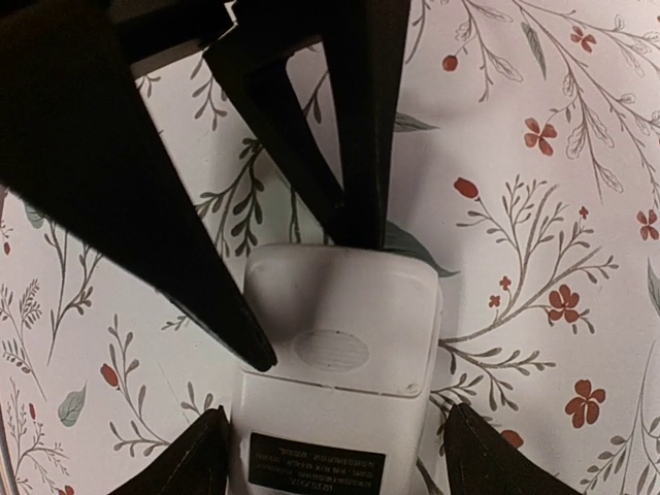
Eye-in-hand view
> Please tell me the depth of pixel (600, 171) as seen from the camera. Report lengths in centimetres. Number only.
10
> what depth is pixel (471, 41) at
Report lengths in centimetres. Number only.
11
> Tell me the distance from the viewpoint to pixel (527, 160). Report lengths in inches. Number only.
4
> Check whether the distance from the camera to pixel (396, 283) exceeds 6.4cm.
Yes
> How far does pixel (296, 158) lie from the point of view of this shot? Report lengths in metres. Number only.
0.10
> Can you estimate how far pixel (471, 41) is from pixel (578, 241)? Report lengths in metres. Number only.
0.08
